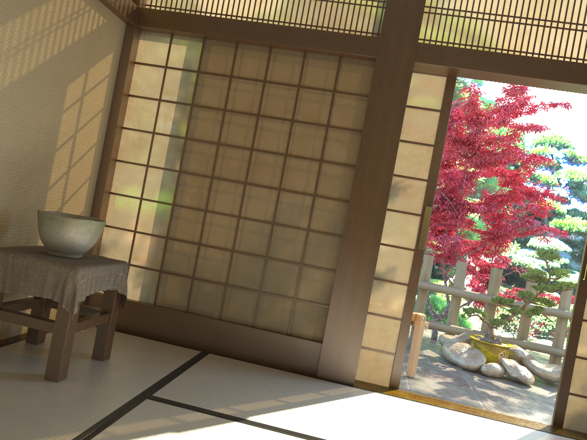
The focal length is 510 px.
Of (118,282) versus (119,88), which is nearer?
(118,282)

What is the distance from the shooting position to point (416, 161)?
3.61m

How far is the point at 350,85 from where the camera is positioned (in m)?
3.58

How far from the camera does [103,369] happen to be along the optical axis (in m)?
2.85

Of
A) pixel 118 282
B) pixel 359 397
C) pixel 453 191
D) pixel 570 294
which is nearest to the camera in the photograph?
pixel 118 282

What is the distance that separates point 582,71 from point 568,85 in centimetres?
11

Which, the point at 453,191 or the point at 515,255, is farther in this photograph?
the point at 515,255

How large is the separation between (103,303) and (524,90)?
4.23m

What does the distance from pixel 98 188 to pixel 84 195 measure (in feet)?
0.46

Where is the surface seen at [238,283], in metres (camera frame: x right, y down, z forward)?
(-0.40, 0.46, 3.66)

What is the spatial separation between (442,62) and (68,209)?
8.94ft

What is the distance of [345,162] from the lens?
3.57 meters

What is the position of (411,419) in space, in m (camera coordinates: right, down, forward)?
(0.69, 1.17, 2.97)

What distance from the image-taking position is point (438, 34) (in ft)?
11.5

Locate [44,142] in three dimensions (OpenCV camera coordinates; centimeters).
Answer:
(-152, -48, 312)

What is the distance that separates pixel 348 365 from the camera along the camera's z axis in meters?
3.43

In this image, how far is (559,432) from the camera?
3286mm

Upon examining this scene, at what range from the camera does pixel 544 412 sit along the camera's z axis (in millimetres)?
4039

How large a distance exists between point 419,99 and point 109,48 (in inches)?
87.9

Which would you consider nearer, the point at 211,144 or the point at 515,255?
the point at 211,144

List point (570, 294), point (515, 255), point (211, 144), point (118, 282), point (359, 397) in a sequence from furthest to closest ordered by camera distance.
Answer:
point (515, 255) → point (570, 294) → point (211, 144) → point (359, 397) → point (118, 282)

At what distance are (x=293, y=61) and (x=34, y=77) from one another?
66.7 inches

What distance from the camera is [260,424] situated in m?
2.50
